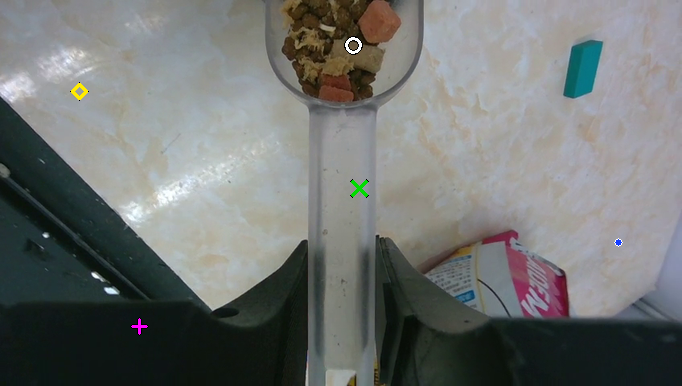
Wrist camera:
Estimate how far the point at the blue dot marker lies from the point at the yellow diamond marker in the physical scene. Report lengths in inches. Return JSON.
{"result_in": 28.9}
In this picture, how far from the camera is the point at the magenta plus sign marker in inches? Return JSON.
{"result_in": 1.3}
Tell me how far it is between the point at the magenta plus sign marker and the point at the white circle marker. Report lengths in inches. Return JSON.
{"result_in": 4.8}
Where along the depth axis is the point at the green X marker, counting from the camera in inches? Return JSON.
{"result_in": 4.8}
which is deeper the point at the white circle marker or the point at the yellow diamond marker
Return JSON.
{"result": "point at the yellow diamond marker"}
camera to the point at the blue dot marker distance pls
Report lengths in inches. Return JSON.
{"result_in": 22.7}
